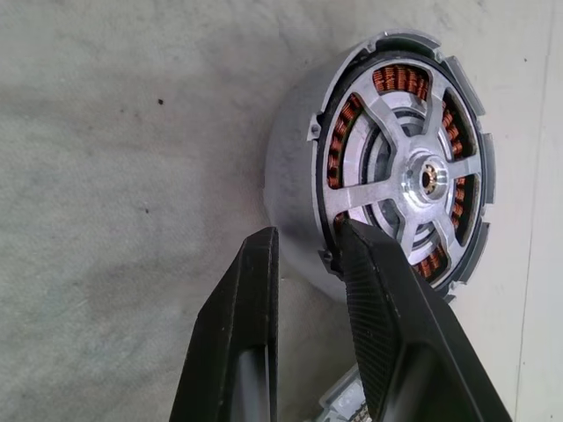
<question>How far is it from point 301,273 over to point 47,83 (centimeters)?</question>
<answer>9.0 cm.</answer>
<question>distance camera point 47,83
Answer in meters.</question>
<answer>0.084 m.</answer>
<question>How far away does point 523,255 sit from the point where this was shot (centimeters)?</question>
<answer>24.0 cm.</answer>
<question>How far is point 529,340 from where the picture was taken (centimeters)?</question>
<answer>24.8 cm.</answer>
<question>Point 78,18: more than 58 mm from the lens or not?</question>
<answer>Yes.</answer>
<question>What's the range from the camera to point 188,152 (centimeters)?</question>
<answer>10.4 cm.</answer>
